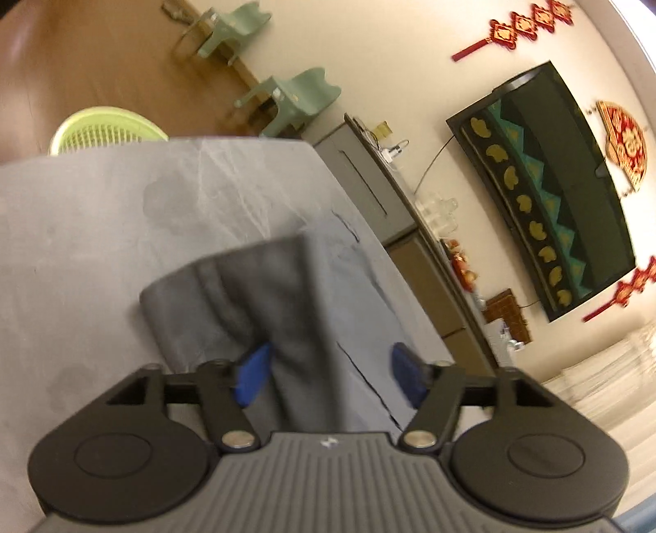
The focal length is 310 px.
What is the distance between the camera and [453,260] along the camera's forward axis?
1514mm

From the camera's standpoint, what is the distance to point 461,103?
4.634ft

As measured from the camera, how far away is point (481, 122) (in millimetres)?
1354

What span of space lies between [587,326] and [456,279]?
125.6 cm

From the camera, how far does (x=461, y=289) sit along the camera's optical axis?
1.50 metres

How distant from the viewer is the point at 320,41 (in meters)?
1.48

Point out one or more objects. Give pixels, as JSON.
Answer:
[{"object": "grey garment", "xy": [287, 295]}]

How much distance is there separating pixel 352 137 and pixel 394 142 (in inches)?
14.85

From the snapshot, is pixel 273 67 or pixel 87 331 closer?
pixel 87 331

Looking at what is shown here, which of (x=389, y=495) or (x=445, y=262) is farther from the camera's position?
(x=445, y=262)

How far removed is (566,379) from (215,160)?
240.2 centimetres

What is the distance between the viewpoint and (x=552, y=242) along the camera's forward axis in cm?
145.3

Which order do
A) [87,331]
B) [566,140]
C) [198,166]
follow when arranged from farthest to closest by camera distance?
[566,140], [198,166], [87,331]

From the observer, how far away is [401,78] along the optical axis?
1456mm

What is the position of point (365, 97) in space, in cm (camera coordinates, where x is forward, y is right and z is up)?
(156.8, 21.3, 108.3)

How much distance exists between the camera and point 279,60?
160.3 centimetres

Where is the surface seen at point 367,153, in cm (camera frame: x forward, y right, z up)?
(139.1, 18.3, 62.4)

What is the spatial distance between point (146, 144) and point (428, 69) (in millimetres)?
1743
